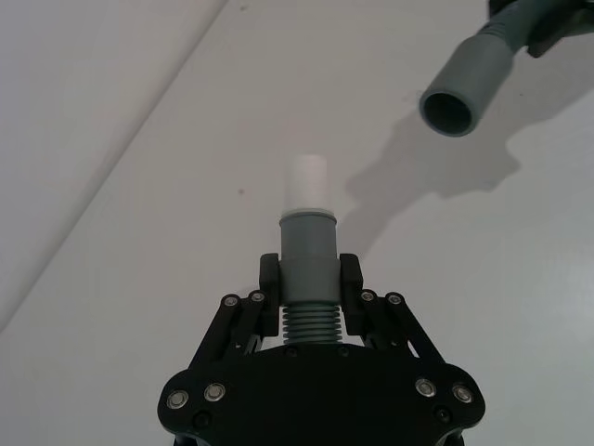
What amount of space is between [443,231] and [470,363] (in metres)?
0.09

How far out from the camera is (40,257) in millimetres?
373

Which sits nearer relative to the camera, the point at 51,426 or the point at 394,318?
the point at 394,318

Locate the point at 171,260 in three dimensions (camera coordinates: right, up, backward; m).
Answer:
(-0.121, -0.041, -0.347)

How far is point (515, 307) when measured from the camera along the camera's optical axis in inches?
9.07

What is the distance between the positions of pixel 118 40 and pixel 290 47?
181 millimetres

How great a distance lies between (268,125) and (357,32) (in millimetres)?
137

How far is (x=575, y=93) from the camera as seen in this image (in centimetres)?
27.5

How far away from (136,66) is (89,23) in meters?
0.06

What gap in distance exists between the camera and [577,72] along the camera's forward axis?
281 mm

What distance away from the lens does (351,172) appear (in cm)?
32.6

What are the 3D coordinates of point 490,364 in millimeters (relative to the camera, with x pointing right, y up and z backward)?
(116, -89, -219)

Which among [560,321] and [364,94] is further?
[364,94]

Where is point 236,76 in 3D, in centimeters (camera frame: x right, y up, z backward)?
(-7.2, 16.2, -42.0)

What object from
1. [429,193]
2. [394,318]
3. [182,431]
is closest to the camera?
[182,431]

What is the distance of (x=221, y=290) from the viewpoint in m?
0.32

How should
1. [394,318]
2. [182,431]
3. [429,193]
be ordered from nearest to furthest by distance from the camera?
[182,431], [394,318], [429,193]

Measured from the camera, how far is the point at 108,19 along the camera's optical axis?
1.198ft

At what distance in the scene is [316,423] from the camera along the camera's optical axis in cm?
8.9

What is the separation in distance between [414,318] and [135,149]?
385mm

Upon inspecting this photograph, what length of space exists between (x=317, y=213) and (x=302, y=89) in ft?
0.84

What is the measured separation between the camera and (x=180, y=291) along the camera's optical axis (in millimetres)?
328
